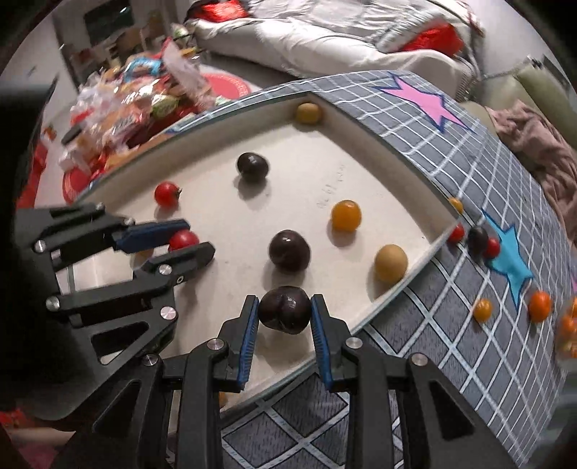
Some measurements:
the surface at (364, 132)-the surface at (239, 74) closer to camera ... the surface at (364, 132)
the surface at (154, 199)-the surface at (261, 380) closer to camera ... the surface at (261, 380)
the surface at (170, 265)-the surface at (299, 165) closer to camera ... the surface at (170, 265)
viewer distance to the surface at (203, 310) ... 137 millimetres
the surface at (364, 132)–the surface at (299, 165) distance ... 74 millimetres
